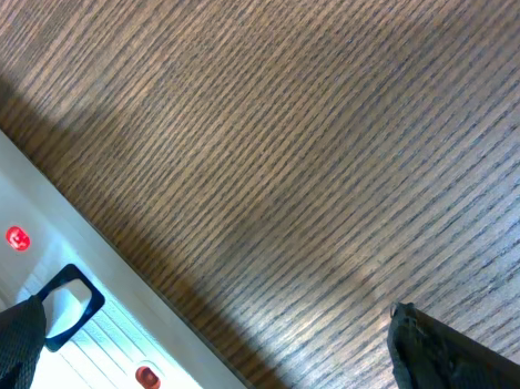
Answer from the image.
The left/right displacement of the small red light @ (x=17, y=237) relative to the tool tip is 57 millimeters left.
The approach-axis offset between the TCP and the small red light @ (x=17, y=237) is 15 millimeters.
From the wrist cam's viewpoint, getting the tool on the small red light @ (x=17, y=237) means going up.
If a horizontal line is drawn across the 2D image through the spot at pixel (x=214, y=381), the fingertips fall above it.
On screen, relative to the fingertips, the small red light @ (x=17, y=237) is higher.
